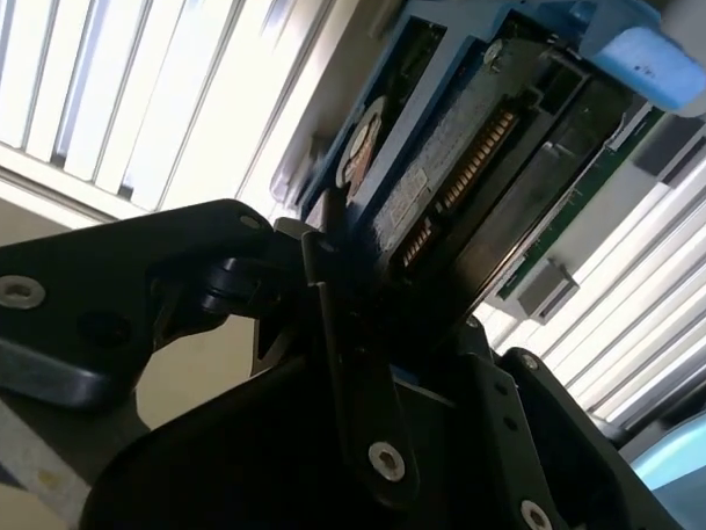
Query: Which one is closer up, the spot at (114, 12) or the spot at (535, 146)? Format: JSON
Result: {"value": "spot at (535, 146)"}
Query: How far is it from the spot at (246, 248) over to the spot at (30, 236) (cm)? Format: JSON
Result: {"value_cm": 27.1}
Query: Less than 4.7 centimeters from the camera: is that where the spot at (246, 248) is? Format: JSON
Result: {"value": false}
Query: Is the spot at (407, 239) less than 5 centimeters away from where the picture was taken? Format: JSON
Result: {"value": false}
Query: Say the depth of the spot at (563, 115). Use cm. Format: JSON
Result: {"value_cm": 8.5}
Query: The spot at (30, 236): less than 14 centimeters from camera? Format: JSON
Result: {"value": false}
Query: How far into the scene is the spot at (659, 56), counting from the camera (cm)? Format: JSON
Result: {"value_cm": 7.6}
